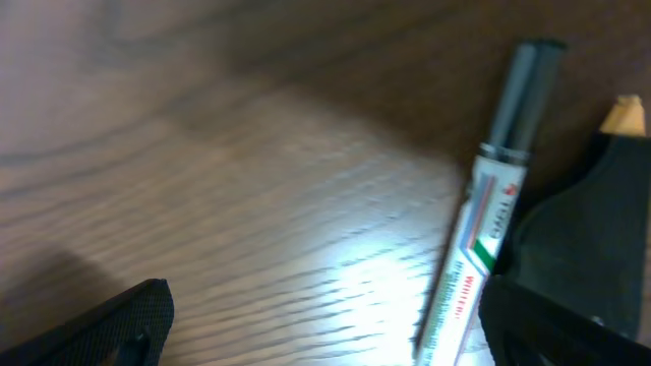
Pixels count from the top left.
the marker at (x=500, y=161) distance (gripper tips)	72 mm
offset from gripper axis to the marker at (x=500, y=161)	right 58 mm, then up 33 mm
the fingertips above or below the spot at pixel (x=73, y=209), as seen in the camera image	below
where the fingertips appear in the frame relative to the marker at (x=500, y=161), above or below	below
